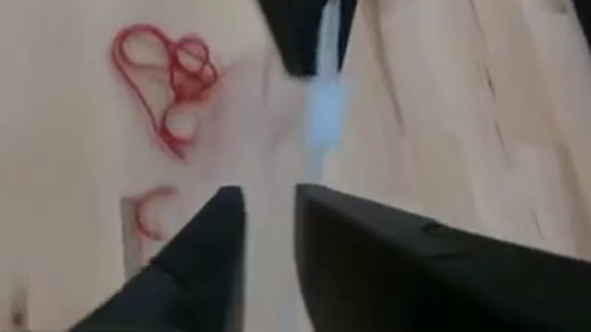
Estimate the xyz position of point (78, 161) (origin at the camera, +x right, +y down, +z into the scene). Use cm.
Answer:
(-11.1, -0.2, 29.4)

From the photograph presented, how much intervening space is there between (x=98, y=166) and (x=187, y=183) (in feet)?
0.156

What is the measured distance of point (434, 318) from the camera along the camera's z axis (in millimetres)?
66

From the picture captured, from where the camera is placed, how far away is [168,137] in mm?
318

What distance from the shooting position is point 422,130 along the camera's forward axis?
0.390m

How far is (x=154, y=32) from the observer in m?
0.330

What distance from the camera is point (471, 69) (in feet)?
1.382

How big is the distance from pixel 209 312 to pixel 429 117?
349mm

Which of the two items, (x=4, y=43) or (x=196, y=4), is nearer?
(x=4, y=43)

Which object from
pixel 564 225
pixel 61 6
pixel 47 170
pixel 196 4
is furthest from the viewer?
pixel 564 225

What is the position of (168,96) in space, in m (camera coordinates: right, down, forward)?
(-0.071, -0.038, 0.324)

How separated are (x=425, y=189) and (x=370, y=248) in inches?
12.10

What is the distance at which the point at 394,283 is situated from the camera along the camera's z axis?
0.242 feet

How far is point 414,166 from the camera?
38.0 centimetres

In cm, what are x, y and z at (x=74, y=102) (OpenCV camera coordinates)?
(-11.6, -3.3, 30.1)

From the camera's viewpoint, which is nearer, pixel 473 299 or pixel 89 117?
pixel 473 299

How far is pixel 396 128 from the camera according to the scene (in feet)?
1.254

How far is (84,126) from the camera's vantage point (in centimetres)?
30.0

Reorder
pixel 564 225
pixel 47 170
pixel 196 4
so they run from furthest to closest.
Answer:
pixel 564 225 > pixel 196 4 > pixel 47 170

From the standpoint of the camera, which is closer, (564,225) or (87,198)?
(87,198)

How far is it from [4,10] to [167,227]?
5.74 inches

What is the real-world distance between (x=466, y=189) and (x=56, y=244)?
0.247 meters

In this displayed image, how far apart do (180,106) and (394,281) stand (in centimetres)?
26.7
